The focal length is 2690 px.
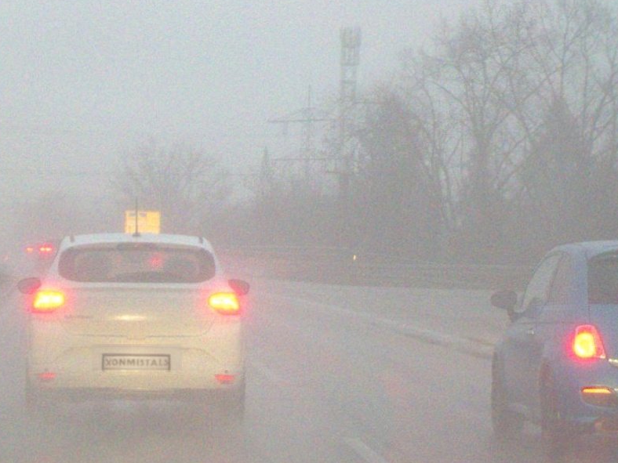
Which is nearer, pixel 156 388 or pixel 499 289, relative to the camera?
pixel 499 289

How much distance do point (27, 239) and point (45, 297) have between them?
454mm

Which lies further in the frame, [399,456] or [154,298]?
[154,298]

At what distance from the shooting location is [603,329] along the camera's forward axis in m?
17.2

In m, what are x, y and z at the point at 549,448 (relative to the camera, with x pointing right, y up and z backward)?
(1.52, -1.36, -17.03)

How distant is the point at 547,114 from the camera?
1718 centimetres

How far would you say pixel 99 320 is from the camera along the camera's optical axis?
19.6m

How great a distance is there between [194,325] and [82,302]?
84cm

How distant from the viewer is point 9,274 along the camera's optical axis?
64.1 ft

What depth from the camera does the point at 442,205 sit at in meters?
17.1

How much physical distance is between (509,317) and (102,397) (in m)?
3.76

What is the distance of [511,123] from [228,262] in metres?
3.34

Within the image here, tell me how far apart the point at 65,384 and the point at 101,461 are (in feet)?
2.05

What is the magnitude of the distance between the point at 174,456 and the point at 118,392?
615 millimetres

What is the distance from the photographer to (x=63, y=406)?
19613 millimetres

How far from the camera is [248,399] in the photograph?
64.5 feet

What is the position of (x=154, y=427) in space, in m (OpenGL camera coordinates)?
(-1.12, -1.42, -19.50)

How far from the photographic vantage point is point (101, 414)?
19.6 meters

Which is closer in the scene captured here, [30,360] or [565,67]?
[565,67]

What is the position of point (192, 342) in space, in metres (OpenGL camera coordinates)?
(-0.85, -0.81, -19.63)

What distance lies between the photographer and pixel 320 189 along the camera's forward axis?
1971cm
